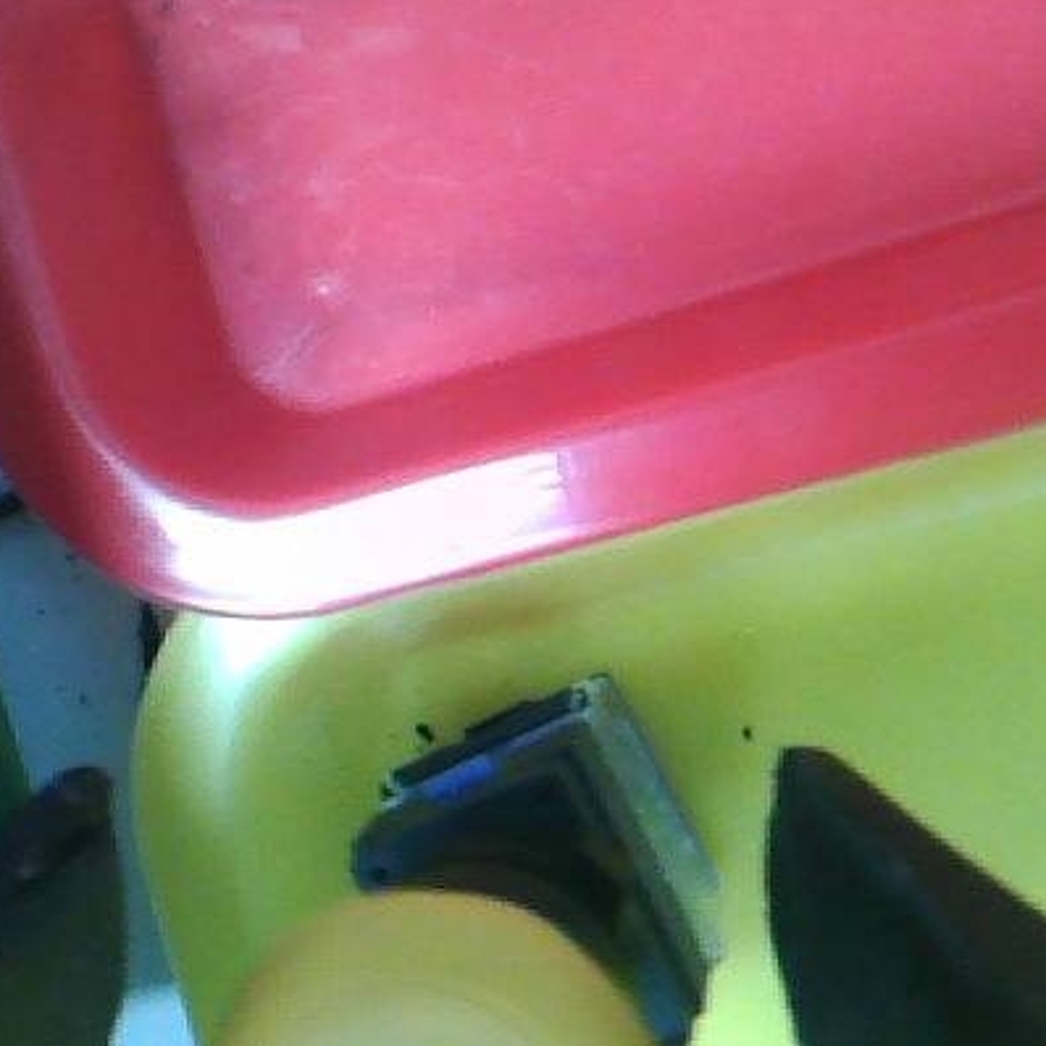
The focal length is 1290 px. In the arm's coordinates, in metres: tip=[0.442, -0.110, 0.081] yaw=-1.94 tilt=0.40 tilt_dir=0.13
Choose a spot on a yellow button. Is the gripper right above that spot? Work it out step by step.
Yellow button: pixel (429, 1028)
Where the gripper would land: (469, 860)
Gap right in the picture ≈ 0.000 m
Gap up in the picture ≈ -0.008 m
Picture right, in the arm's axes = (cos(yaw), sin(yaw)) = (cos(-1.94), sin(-1.94)) = (-0.361, -0.933)
Picture up, in the arm's axes = (-sin(yaw), cos(yaw)) = (0.933, -0.361)
Move = gap right × picture right + gap up × picture up = 0.000 × (-0.361, -0.933) + (-0.008) × (0.933, -0.361) = (-0.007, 0.003) m
New position = tip + move = (0.442, -0.110) + (-0.007, 0.003) = (0.435, -0.107) m
Distance to move = √((-0.007)² + 0.003²) = 0.008 m
Lined up (within 0.02 m)? 0.008 < 0.02, so yes
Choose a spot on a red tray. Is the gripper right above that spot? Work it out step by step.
Red tray: pixel (576, 222)
Where the gripper would land: (469, 860)
Gap right in the picture ≈ 0.005 m
Gap up in the picture ≈ 0.068 m
Picture right, in the arm's axes = (cos(yaw), sin(yaw)) = (cos(-1.94), sin(-1.94)) = (-0.361, -0.933)
Picture up, in the arm's axes = (-sin(yaw), cos(yaw)) = (0.933, -0.361)
Move = gap right × picture right + gap up × picture up = 0.005 × (-0.361, -0.933) + 0.068 × (0.933, -0.361) = (0.062, -0.029) m
New position = tip + move = (0.442, -0.110) + (0.062, -0.029) = (0.504, -0.139) m
Distance to move = √(0.062² + (-0.029)²) = 0.068 m
Lined up (within 0.02 m)? 0.068 ≥ 0.02, so no
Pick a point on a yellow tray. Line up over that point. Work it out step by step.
Yellow tray: pixel (1026, 626)
Where the gripper would land: (469, 860)
Gap right in the picture ≈ 0.060 m
Gap up in the picture ≈ 0.015 m
Picture right, in the arm's axes = (cos(yaw), sin(yaw)) = (cos(-1.94), sin(-1.94)) = (-0.361, -0.933)
Picture up, in the arm's axes = (-sin(yaw), cos(yaw)) = (0.933, -0.361)
Move = gap right × picture right + gap up × picture up = 0.060 × (-0.361, -0.933) + 0.015 × (0.933, -0.361) = (-0.008, -0.061) m
New position = tip + move = (0.442, -0.110) + (-0.008, -0.061) = (0.434, -0.171) m
Distance to move = √((-0.008)² + (-0.061)²) = 0.062 m
Lined up to begin with (within 0.02 m)? 0.062 ≥ 0.02, so no
